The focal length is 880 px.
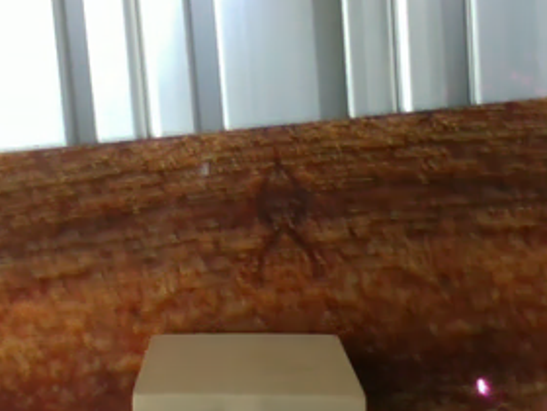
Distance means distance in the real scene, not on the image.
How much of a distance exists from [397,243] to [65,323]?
0.355ft

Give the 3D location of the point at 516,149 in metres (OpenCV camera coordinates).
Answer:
(0.077, -0.018, 0.280)

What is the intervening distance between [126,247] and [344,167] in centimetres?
7.3

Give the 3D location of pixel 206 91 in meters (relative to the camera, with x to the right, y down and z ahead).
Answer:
(-0.021, -0.036, 0.278)

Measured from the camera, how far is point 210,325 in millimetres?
280

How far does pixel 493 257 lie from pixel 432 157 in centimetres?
3.8

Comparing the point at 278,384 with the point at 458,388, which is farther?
the point at 458,388

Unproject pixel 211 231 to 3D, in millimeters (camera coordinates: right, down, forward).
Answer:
(-19, 8, 278)

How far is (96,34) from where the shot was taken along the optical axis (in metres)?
0.275

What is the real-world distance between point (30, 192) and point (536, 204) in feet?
0.523

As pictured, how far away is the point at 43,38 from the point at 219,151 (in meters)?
0.065

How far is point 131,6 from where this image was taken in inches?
10.84

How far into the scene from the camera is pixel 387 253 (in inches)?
11.05

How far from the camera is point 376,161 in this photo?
278 mm

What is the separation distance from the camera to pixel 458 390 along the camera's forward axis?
28.5 cm

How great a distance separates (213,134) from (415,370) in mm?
99

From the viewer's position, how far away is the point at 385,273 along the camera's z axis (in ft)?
0.922

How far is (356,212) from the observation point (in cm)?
27.9

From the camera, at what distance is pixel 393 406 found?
284 millimetres
